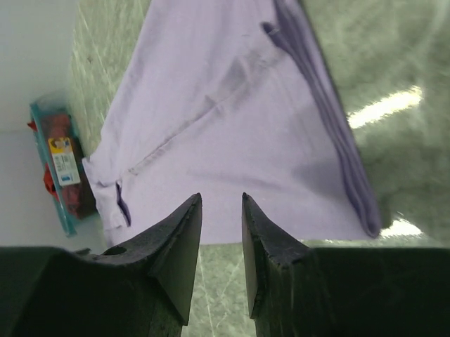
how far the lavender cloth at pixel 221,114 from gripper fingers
93 mm away.
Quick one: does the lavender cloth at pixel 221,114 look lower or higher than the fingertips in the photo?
In the photo, the lavender cloth at pixel 221,114 appears higher than the fingertips.
